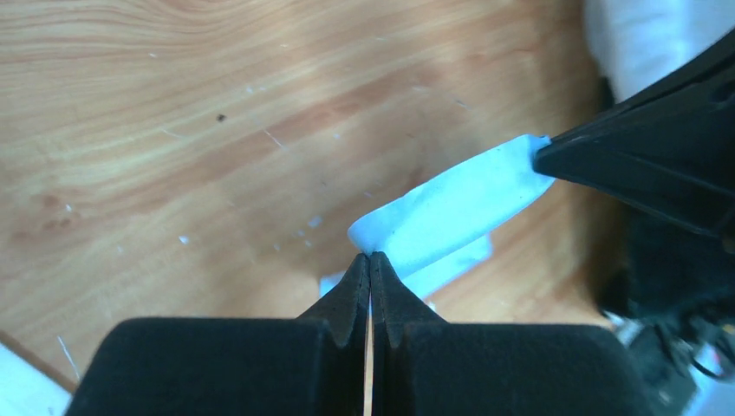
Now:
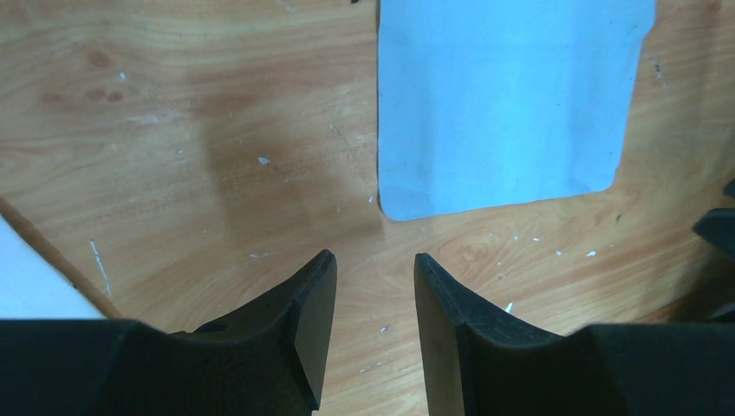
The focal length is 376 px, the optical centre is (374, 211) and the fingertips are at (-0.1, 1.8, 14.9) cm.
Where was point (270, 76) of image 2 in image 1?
[175, 181]
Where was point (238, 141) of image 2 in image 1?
[162, 230]
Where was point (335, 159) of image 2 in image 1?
[239, 223]
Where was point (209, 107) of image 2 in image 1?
[135, 212]
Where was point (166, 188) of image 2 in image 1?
[113, 279]
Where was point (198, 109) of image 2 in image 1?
[127, 216]
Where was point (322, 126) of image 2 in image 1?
[222, 204]
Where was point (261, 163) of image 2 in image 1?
[182, 242]
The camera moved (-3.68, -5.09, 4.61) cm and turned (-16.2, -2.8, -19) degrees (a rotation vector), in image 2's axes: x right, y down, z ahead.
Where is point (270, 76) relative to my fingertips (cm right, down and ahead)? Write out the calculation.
Same point in image 1: (175, 181)
Lens distortion: small
With the camera's turn undone = (175, 181) rotated by (16.2, 2.8, 19) degrees = (221, 6)
Shift in y = 6 - 76 = -70 px
Pixels from centre = 6 - 211 = -205 px
Depth = (focal length * move down - pixels from centre * move ahead) / shift = (376 * (-5.09) - (-205) * 4.61) / (-70) = (-1913.84 - (-945.05)) / (-70) = -968.79 / (-70) = 13.8 cm
Right of the camera = (x - centre x) * depth / focal length = (270 - 374) * 13.8 / 376 = -3.8 cm
Down from the camera = (y - centre y) * depth / focal length = (76 - 211) * 13.8 / 376 = -5.0 cm
Offset = (right, down, depth) - fingertips = (-3.8, -5.0, 13.8) - (-0.1, 1.8, 14.9) = (-3.7, -6.8, -1.1) cm
Would the fingertips close on that exact spot? no
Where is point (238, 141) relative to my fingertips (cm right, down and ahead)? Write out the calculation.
Same point in image 1: (162, 230)
Lens distortion: small
With the camera's turn undone = (162, 230) rotated by (16.2, 2.8, 19) degrees = (198, 55)
Shift in y = 55 - 141 = -86 px
Pixels from centre = 55 - 211 = -156 px
Depth = (focal length * move down - pixels from centre * move ahead) / shift = (376 * (-5.09) - (-156) * 4.61) / (-86) = (-1913.84 - (-719.16)) / (-86) = -1194.68 / (-86) = 13.9 cm
Right of the camera = (x - centre x) * depth / focal length = (238 - 374) * 13.9 / 376 = -5.0 cm
Down from the camera = (y - centre y) * depth / focal length = (141 - 211) * 13.9 / 376 = -2.6 cm
Offset = (right, down, depth) - fingertips = (-5.0, -2.6, 13.9) - (-0.1, 1.8, 14.9) = (-4.9, -4.4, -1.0) cm
Would the fingertips close on that exact spot? no
